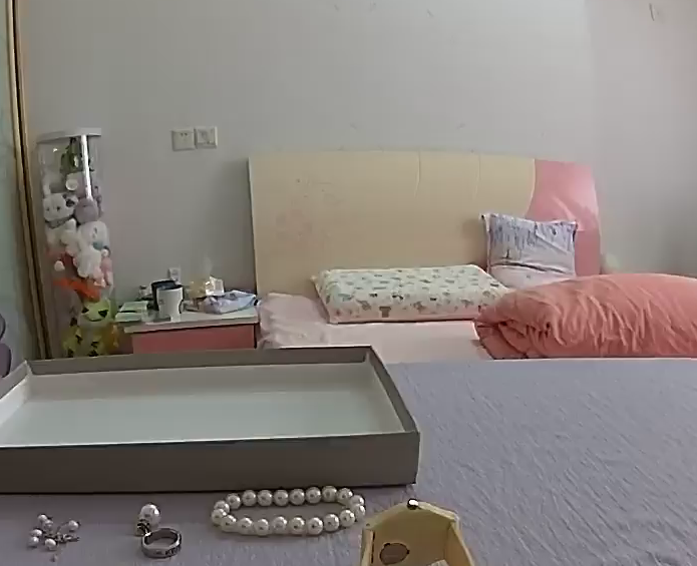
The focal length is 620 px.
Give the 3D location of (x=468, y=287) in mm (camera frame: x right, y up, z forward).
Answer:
(424, -3, 2165)

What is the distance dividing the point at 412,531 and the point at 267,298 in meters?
2.105

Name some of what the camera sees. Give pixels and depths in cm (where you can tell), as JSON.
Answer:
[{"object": "orange quilt", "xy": [630, 319], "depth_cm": 136.9}, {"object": "ring", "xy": [160, 544]}, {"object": "empty grey tray", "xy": [179, 469], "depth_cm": 34.3}, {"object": "nightstand", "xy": [189, 324], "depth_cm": 208.4}, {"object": "pearl bracelet", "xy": [289, 509]}]

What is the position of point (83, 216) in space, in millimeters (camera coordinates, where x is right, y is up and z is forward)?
(-949, 274, 2124)

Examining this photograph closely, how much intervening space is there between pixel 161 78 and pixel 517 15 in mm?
1545

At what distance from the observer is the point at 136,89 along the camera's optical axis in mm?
2294

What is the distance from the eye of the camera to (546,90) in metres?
2.591

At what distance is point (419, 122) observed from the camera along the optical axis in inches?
98.86

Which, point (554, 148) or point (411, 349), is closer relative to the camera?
point (411, 349)

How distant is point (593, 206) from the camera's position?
2.608 metres

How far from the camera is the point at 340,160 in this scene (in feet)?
7.929

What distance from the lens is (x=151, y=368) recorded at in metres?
0.540

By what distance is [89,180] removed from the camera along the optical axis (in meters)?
2.120

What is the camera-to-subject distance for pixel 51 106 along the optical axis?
2.231 meters

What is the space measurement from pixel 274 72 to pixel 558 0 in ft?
4.482

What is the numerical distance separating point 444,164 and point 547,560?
2.313 meters

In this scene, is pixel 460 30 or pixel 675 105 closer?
pixel 460 30

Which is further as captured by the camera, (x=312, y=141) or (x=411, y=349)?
(x=312, y=141)
